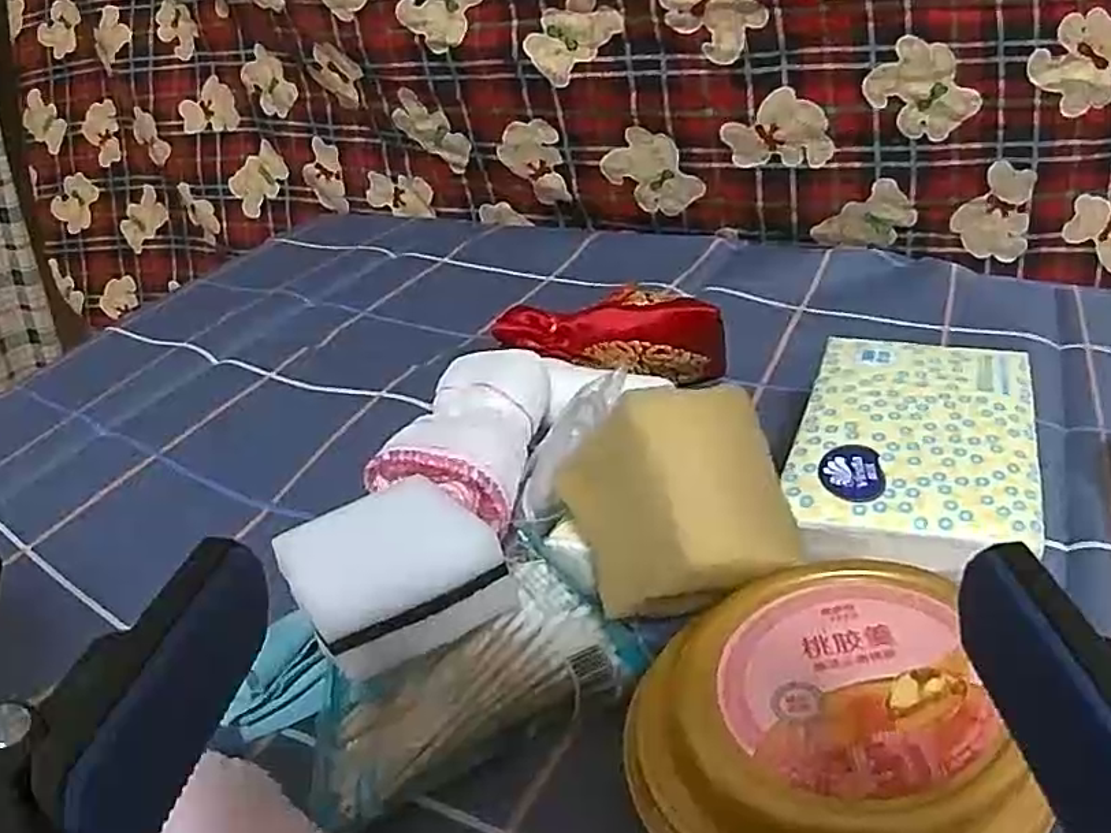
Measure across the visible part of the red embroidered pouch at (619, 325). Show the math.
Physical span ≈ 11.0 cm
Endpoints: (515, 305), (726, 347)
Span in pixels = √((726 - 515)² + (347 - 305)²) = 215 px
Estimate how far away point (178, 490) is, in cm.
36.1
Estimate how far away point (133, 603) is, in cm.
29.0
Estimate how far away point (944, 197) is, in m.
0.534
